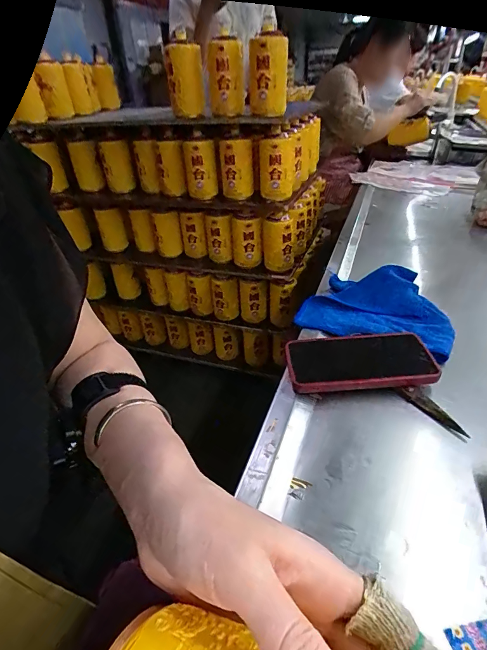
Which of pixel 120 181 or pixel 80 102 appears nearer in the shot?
pixel 120 181

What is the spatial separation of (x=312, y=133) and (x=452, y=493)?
0.969m

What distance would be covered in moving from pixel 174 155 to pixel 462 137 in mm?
1327

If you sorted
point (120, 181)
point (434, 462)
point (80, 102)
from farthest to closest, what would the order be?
1. point (80, 102)
2. point (120, 181)
3. point (434, 462)

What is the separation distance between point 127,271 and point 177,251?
0.232 metres

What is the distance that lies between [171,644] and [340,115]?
1541 mm

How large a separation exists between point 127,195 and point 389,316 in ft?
3.115

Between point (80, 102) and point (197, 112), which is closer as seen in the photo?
point (197, 112)

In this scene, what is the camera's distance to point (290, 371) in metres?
0.423

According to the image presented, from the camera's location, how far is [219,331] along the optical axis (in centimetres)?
129.3

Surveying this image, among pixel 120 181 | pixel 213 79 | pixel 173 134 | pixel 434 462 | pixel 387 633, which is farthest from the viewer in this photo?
pixel 120 181

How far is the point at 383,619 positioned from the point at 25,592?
205 mm

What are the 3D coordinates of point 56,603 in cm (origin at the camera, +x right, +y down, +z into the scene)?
(-12.5, 18.6, 24.4)

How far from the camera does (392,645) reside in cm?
16.2

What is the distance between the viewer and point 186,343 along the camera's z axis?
4.646 ft

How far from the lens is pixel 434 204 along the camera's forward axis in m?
1.080

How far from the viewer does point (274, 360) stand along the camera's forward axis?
4.150 feet

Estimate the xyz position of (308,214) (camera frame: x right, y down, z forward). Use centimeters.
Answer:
(21.4, -36.5, 120.5)

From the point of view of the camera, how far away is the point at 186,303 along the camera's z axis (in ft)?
4.218

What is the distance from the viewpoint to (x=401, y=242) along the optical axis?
1.227 metres

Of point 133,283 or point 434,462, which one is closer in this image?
point 434,462

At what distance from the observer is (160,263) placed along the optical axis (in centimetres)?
123.6

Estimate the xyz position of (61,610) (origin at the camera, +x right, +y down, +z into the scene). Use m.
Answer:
(-0.126, 0.196, 0.252)
